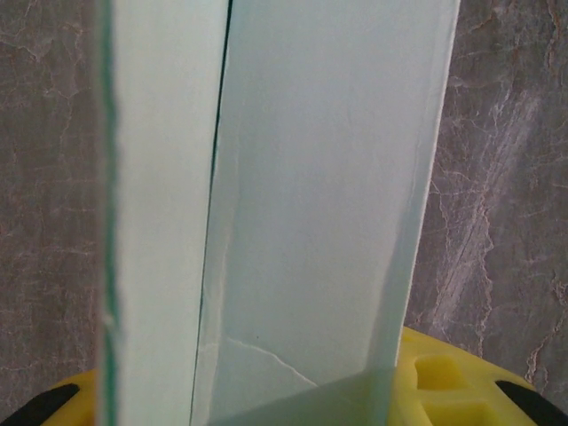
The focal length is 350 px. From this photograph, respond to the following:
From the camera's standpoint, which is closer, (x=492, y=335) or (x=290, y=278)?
(x=290, y=278)

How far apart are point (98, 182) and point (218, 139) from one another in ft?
0.440

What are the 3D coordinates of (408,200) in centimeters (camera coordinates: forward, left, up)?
(6.5, -2.4, 0.3)

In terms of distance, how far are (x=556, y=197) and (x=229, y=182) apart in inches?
6.49

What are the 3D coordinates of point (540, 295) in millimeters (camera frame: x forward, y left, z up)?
(161, -122, -38)

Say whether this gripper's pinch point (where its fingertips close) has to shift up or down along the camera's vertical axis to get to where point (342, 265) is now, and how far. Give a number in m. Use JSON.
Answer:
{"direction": "up", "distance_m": 0.025}

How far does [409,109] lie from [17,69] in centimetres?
19.3

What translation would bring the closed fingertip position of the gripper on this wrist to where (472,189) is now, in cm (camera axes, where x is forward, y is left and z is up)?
(6.6, -8.8, 4.6)

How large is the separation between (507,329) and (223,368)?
15.5 cm

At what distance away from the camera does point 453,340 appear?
0.165 meters

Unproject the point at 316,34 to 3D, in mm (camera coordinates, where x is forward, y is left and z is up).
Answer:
(61, -6, 32)

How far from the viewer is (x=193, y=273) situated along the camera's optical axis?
0.063 metres

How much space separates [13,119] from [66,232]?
0.201 ft

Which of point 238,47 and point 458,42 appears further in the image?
point 458,42

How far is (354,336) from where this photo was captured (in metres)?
0.066

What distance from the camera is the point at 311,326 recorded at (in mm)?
66

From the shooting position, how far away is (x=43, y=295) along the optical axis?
17.7cm

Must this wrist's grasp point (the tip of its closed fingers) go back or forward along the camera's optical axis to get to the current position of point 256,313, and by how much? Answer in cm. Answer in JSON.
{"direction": "back", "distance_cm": 2.8}

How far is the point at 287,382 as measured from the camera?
0.067m

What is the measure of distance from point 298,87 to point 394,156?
0.021 m

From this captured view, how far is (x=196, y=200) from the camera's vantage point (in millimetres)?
61

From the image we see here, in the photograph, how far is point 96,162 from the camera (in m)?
0.170

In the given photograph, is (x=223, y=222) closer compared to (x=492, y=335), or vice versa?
(x=223, y=222)

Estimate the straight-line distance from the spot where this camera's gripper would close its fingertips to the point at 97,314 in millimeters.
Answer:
126

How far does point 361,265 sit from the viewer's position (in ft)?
0.214
